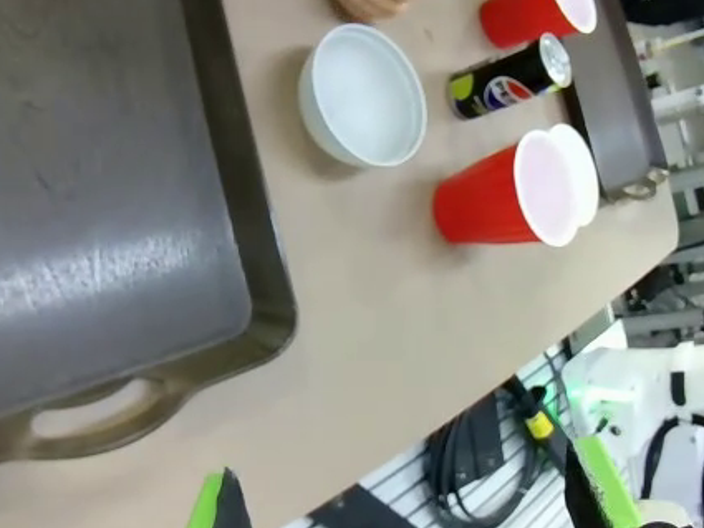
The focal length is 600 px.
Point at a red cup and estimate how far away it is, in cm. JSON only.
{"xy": [514, 196], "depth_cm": 48.5}
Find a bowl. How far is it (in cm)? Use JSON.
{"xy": [363, 103], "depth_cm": 49.9}
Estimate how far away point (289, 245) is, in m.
0.459
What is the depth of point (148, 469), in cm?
34.6
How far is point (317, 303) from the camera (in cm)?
47.7
